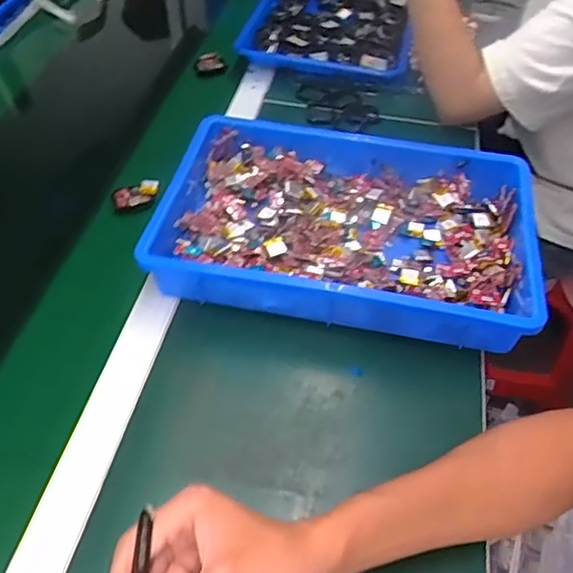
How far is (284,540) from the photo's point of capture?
0.356 m

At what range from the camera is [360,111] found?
2.689ft

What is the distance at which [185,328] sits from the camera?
553 mm

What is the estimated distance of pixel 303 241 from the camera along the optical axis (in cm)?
60.8

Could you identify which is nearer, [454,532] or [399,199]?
[454,532]

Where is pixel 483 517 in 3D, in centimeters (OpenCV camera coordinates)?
(13.7, 16.1, 41.5)

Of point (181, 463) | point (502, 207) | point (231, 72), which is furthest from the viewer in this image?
point (231, 72)

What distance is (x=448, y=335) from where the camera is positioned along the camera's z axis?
54.4 centimetres

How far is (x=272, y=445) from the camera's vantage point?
492 mm

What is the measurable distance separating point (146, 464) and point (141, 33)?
1.718m

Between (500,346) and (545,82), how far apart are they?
1.217 feet

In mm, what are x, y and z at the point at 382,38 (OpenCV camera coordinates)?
(143, -368, 881)

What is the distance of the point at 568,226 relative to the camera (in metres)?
0.917

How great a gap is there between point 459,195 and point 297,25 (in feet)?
1.393

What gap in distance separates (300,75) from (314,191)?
0.886 feet

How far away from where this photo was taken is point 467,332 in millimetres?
531

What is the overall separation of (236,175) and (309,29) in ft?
1.225

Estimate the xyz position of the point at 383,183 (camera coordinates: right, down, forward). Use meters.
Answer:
(0.109, -0.116, 0.666)

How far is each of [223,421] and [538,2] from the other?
845mm

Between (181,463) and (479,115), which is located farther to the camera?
(479,115)

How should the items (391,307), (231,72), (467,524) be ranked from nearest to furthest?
(467,524)
(391,307)
(231,72)

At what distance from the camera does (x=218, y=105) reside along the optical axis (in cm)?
93.5

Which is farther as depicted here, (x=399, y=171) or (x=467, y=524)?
(x=399, y=171)
